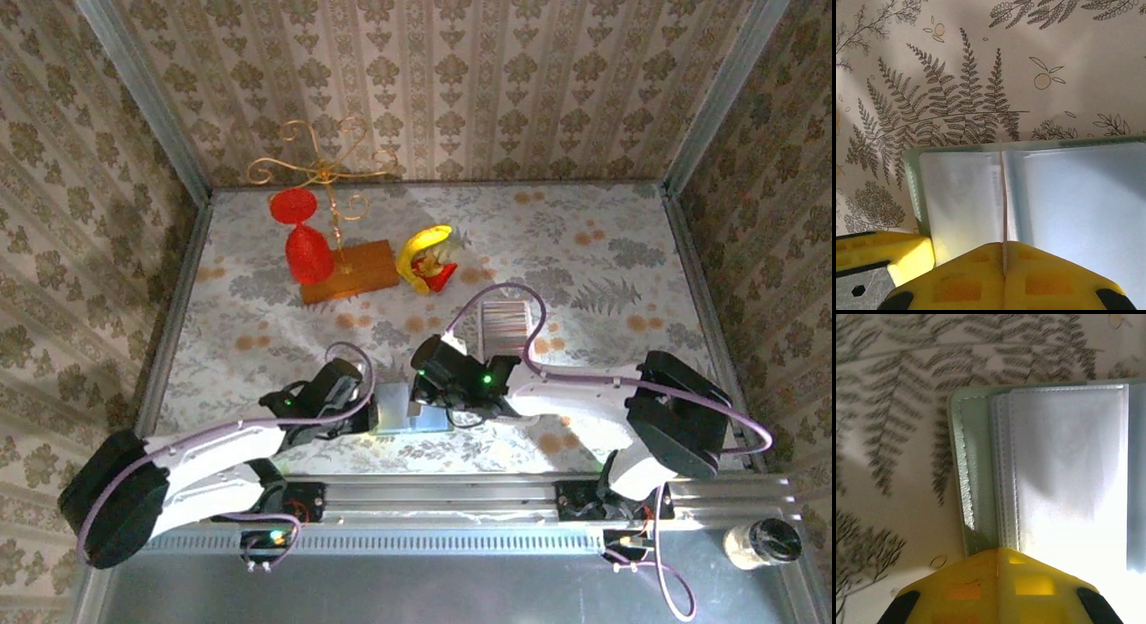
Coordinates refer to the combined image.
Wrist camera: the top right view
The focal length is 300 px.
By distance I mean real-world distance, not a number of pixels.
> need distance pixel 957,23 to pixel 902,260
13.3 cm
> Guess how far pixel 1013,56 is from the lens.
14.8 cm
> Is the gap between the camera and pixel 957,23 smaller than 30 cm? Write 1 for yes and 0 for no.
1
